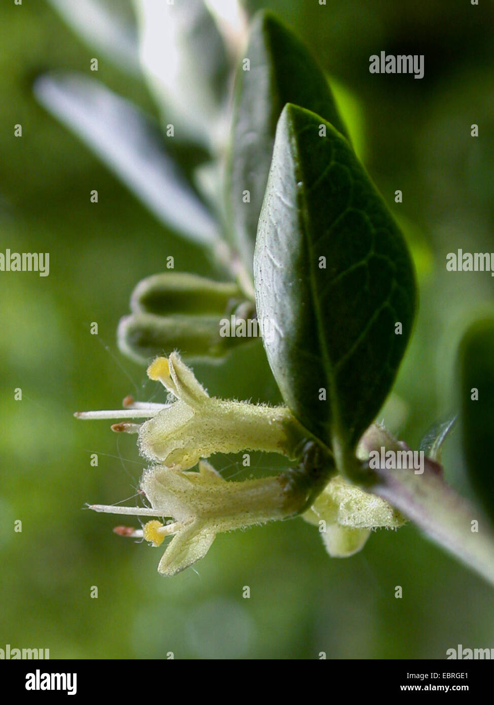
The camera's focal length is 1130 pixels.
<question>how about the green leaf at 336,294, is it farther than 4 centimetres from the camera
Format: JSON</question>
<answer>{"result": true}</answer>
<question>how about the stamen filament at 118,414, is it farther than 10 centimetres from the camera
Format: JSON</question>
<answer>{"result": false}</answer>
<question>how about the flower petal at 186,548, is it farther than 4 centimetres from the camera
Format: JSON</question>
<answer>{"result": true}</answer>
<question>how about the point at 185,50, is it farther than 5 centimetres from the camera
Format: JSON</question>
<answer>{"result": true}</answer>
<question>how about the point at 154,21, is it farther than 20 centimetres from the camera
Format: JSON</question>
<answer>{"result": false}</answer>
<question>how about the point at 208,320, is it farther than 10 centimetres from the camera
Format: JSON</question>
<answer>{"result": false}</answer>
